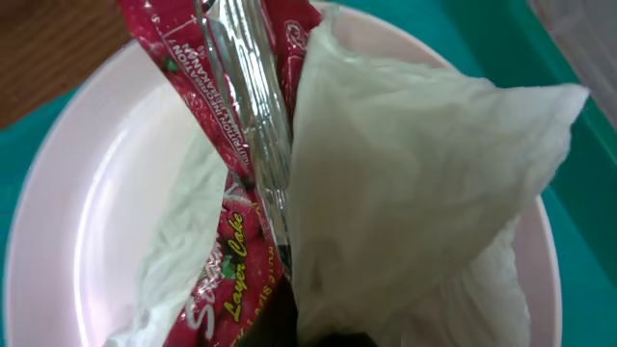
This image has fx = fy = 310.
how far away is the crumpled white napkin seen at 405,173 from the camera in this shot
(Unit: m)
About 0.101 m.
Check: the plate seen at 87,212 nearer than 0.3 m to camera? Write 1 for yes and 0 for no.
1
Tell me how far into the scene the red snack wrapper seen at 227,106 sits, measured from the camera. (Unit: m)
0.097 m.
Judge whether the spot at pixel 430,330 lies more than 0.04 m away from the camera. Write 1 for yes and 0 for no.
1
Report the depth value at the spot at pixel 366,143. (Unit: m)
Somewhere near 0.103 m.
